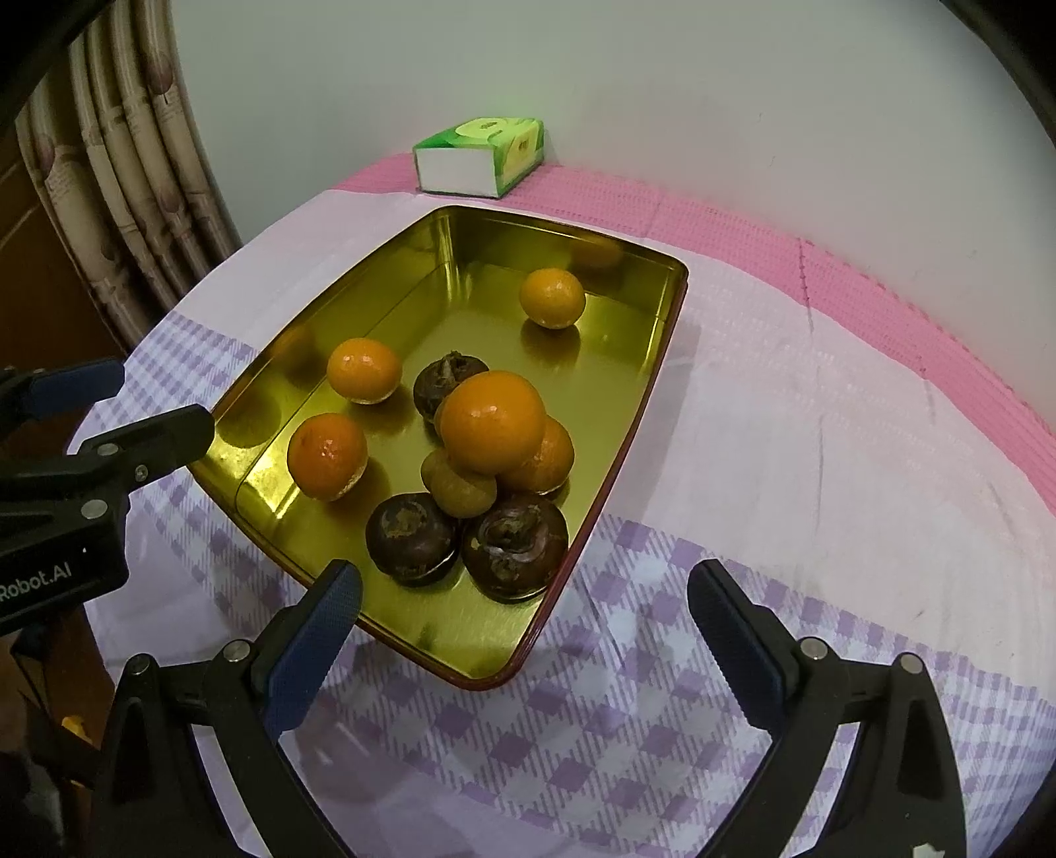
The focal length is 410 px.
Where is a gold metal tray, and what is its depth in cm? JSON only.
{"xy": [437, 290], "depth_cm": 26.3}
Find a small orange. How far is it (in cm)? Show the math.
Position in the image: (552, 293)
Edges: (519, 298), (585, 298)
Apparent size = 585 - 519 = 66 px
True size ~ 3.8 cm
Distance = focal length * true size / apparent size = 410 * 3.8 / 66 = 23.6 cm
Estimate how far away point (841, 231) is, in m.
0.294
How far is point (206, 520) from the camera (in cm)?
17.6
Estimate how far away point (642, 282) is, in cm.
23.1
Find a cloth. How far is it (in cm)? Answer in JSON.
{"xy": [812, 445], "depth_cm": 19.8}
